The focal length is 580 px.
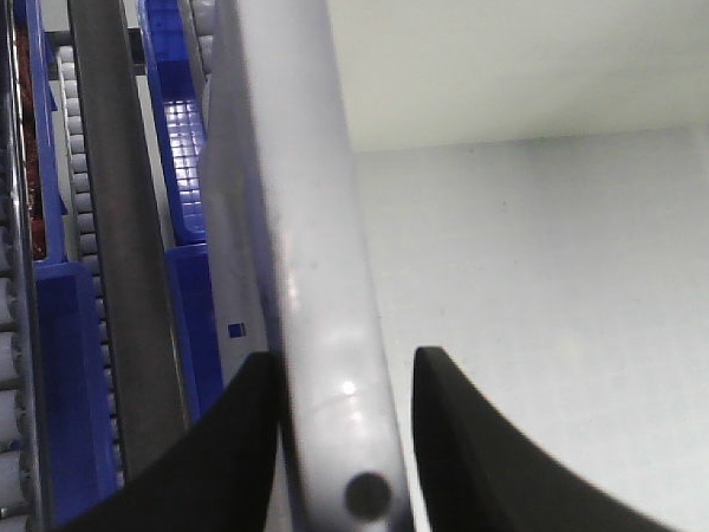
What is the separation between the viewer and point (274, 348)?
4.21 inches

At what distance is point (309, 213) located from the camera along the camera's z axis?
0.350 feet

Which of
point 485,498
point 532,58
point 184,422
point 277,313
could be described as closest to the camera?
point 485,498

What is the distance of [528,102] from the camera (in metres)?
0.299

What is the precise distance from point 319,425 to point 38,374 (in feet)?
0.992

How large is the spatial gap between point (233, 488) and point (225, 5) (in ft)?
0.316

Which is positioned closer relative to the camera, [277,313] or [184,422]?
[277,313]

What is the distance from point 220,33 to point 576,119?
10.10 inches

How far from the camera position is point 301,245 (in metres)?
0.105

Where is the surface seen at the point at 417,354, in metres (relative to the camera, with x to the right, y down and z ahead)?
(0.012, 0.017, 0.113)

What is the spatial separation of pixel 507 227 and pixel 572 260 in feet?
0.141

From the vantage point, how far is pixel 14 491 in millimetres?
307

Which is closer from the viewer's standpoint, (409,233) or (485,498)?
(485,498)

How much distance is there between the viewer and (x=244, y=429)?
88mm

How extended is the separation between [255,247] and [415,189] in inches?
8.87

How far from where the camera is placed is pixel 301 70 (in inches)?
4.54

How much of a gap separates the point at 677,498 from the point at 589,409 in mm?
67

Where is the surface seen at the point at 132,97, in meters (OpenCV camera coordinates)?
(-0.149, -0.113, 0.390)

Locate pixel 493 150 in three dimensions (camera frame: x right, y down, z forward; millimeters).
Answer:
(81, -67, 339)

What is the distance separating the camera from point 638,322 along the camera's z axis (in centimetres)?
34.2

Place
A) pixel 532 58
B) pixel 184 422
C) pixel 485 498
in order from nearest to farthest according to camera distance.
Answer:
pixel 485 498 < pixel 532 58 < pixel 184 422

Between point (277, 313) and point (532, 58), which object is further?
point (532, 58)

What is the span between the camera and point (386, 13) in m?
0.201
